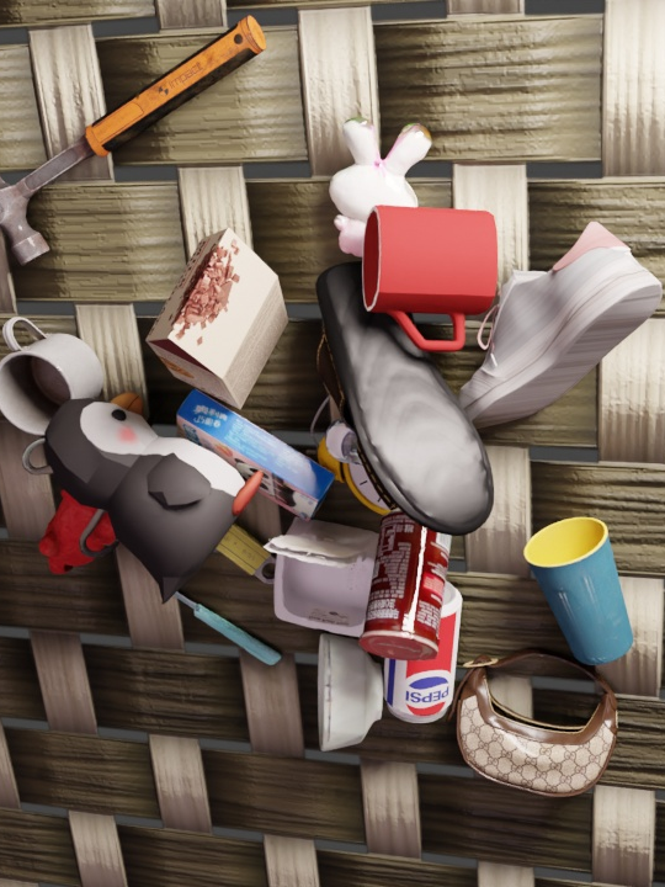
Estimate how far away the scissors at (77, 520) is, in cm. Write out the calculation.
Opposite edges: (117, 395), (82, 566)
True size parallel to the image plane ≈ 16.9 cm
Size in pixels = √((117 − 82)² + (566 − 395)²) = 175 px
Focal length ≈ 1130 px
Distance = focal length × true size ÷ size in pixels = 1130 × 16.9 ÷ 175 = 109.1 cm
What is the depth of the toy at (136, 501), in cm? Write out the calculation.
Opposite edges: (35, 442), (225, 534)
True size parallel to the image plane ≈ 18.7 cm
Size in pixels = √((225 − 35)² + (534 − 442)²) = 211 px
Distance = focal length × true size ÷ size in pixels = 1130 × 18.7 ÷ 211 = 100.1 cm
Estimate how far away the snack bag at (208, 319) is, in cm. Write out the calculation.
Opposite edges: (249, 245), (176, 377)
True size parallel to the image plane ≈ 12.5 cm
Size in pixels = √((249 − 176)² + (377 − 245)²) = 151 px
Distance = focal length × true size ÷ size in pixels = 1130 × 12.5 ÷ 151 = 93.5 cm
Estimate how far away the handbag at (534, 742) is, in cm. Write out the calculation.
Opposite edges: (456, 722), (617, 722)
True size parallel to the image plane ≈ 16.1 cm
Size in pixels = 617 − 456 = 161 px
Distance = focal length × true size ÷ size in pixels = 1130 × 16.1 ÷ 161 = 113.0 cm
